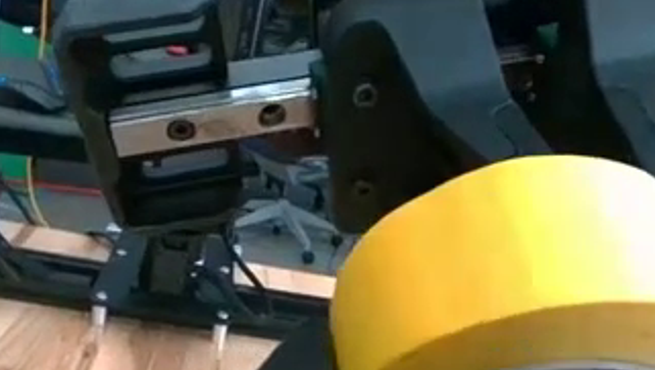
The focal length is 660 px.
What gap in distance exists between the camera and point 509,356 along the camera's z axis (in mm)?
75

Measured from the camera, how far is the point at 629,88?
0.459ft

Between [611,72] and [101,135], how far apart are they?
11.2 centimetres

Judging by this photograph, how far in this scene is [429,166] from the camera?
148 mm

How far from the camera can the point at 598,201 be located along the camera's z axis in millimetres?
82

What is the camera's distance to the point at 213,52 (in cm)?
15.1

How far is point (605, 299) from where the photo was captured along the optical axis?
0.232ft

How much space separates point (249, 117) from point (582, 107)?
7.4 centimetres

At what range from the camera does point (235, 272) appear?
2.271 ft

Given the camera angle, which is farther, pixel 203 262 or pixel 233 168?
pixel 203 262

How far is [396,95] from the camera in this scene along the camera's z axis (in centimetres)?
14.2

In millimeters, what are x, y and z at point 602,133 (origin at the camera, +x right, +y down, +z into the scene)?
(58, -11, 140)

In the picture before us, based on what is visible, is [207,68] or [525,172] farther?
[207,68]

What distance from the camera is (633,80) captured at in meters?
0.141

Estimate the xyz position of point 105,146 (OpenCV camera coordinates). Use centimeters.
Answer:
(-5.1, -0.9, 15.2)

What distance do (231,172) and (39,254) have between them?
21.25 inches

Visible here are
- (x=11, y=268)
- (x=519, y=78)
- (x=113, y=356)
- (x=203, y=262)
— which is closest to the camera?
(x=519, y=78)

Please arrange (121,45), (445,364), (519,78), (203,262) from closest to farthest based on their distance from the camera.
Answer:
(445,364) → (121,45) → (519,78) → (203,262)

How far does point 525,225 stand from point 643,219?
0.051 feet

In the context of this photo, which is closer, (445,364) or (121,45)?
(445,364)

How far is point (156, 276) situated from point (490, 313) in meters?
0.565

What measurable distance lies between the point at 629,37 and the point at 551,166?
2.89 inches

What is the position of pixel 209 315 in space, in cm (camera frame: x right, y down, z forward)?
(-10.9, 12.0, 60.0)
